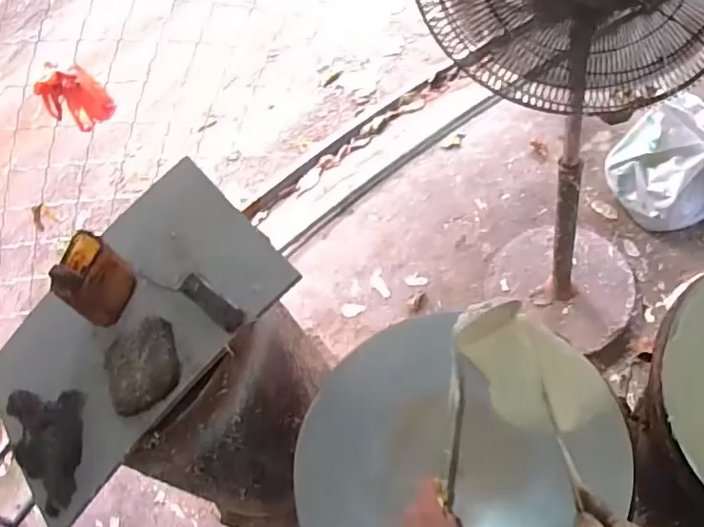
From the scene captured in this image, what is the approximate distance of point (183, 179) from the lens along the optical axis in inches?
34.48

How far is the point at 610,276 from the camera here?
1563 millimetres

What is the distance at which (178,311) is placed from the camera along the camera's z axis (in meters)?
0.73

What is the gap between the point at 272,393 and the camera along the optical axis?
822 millimetres

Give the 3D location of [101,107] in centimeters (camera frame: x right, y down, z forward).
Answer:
(-78.7, -47.9, 162.5)

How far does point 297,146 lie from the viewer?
7.491 feet

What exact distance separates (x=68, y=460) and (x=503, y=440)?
21.55 inches

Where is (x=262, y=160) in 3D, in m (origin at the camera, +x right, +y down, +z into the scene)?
(-0.372, -0.411, 2.315)

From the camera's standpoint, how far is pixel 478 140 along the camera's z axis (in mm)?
1967

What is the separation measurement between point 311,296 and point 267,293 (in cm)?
108.4

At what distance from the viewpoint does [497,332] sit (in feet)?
2.16

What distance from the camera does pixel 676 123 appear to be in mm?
1582

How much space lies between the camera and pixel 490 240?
174.1 cm

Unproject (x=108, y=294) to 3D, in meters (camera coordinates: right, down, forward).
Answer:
(-0.325, 0.030, 0.725)
